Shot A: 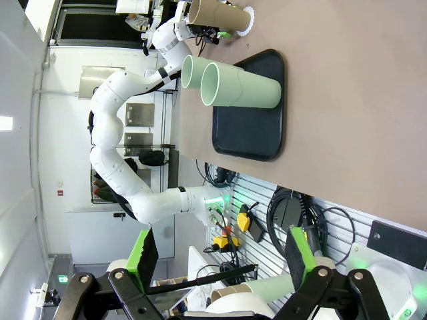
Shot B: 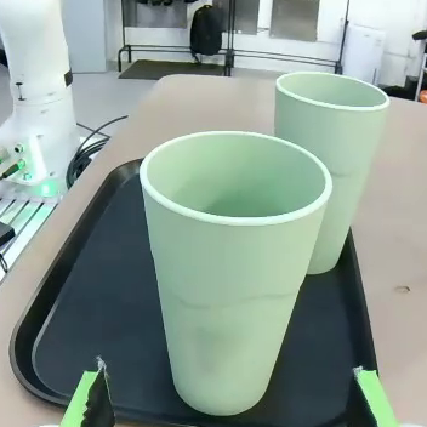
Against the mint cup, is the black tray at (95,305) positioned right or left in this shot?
Left.

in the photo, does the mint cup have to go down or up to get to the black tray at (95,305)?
Down.

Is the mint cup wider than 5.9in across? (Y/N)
N.

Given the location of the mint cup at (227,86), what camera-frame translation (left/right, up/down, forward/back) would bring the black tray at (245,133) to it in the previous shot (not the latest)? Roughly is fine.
Left: 2in, up: 2in, back: 8in.

